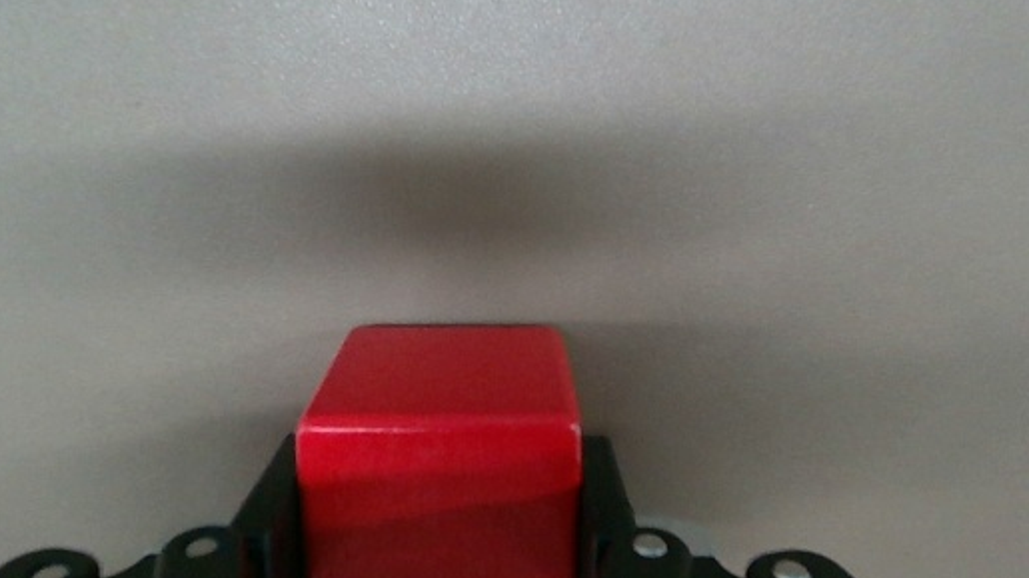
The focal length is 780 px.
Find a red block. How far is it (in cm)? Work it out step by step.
Position in the image: (440, 431)
Opposite edges: (302, 491), (578, 491)
Span in pixels = 578 - 302 = 276 px
True span ≈ 4.8 cm
Distance = focal length × true span / span in pixels = 780 × 4.8 / 276 = 13.6 cm
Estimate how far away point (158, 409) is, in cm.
18.0
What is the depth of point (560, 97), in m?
0.172
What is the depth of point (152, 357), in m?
0.179
